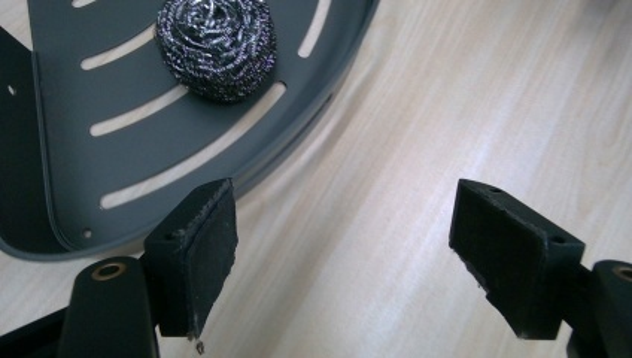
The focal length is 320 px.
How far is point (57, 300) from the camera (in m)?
0.15
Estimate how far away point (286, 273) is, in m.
0.17
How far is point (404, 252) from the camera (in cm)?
17.9
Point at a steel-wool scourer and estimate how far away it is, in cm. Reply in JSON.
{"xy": [216, 49], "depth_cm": 15.4}
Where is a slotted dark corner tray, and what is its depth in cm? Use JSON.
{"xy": [66, 158], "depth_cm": 17.0}
